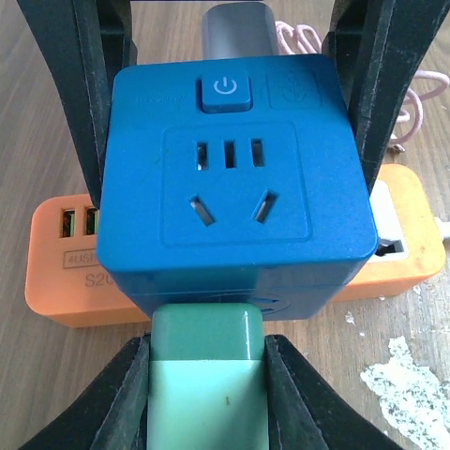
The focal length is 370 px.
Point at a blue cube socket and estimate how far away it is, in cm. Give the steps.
Pixel: (236, 194)
Edges: (103, 187), (366, 187)
Span in pixels = 366 - 103 = 263 px
Real span: about 5.8 cm
Distance = focal length * real span / span in pixels = 370 * 5.8 / 263 = 8.2 cm
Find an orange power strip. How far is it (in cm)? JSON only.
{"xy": [69, 290], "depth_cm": 13.6}
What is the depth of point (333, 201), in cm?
7.8
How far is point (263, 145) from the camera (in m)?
0.086
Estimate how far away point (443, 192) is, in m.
0.180
